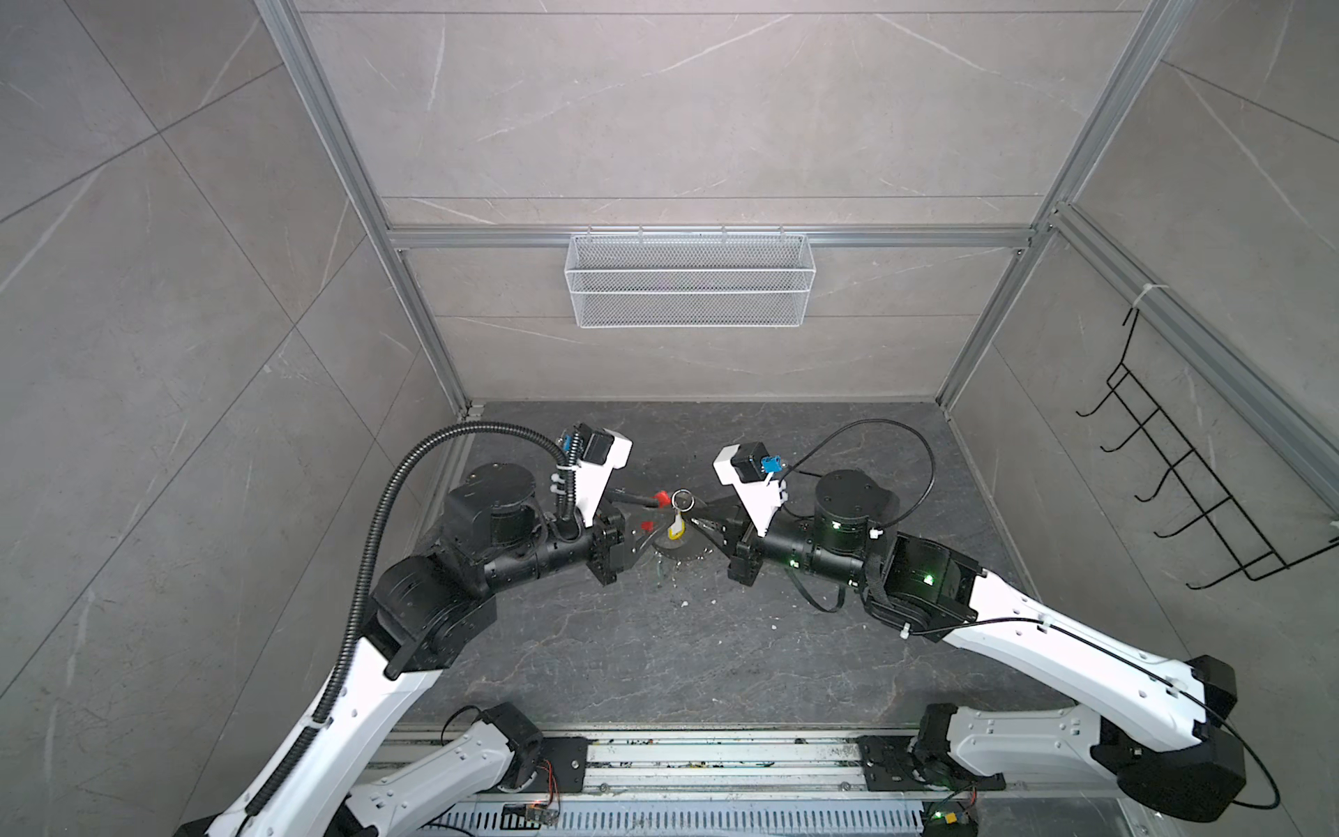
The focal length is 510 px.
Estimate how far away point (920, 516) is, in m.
1.03
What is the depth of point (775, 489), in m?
0.50
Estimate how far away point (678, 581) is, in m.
0.94
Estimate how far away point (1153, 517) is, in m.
0.73
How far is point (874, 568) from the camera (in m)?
0.45
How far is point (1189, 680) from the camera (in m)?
0.41
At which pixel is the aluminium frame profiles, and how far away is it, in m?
(1224, 337), 0.640 m
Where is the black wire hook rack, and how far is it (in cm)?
(1218, 508), 63.9 cm
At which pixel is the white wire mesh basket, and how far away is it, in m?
(760, 285), 0.900 m
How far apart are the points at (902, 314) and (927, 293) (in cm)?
6.2
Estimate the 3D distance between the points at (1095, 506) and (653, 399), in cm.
87.7
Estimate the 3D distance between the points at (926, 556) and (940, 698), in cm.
50.2
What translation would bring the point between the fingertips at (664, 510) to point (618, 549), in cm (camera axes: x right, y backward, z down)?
-4.2, 7.0, 2.9
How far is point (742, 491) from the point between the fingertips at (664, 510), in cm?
10.5
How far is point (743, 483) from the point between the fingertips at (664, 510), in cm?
11.0
